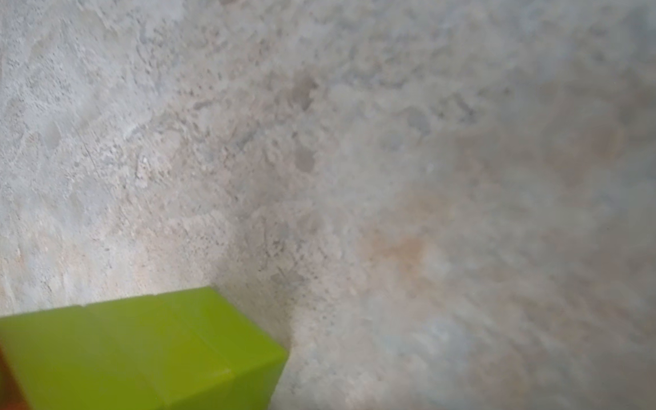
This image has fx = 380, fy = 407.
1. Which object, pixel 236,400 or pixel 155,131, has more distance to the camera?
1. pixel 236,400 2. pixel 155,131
2.
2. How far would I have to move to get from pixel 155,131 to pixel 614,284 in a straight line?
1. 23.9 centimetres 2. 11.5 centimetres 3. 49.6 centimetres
2.
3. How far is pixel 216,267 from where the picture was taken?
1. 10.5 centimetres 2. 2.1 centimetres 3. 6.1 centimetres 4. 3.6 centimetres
1.
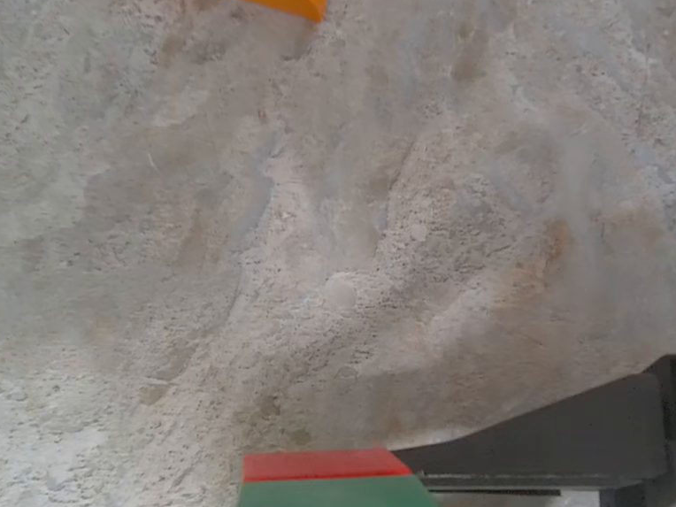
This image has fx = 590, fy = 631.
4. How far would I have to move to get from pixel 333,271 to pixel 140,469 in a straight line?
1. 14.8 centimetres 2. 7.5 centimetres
2.
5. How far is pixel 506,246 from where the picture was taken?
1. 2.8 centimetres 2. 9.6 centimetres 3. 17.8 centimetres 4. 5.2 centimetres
3.
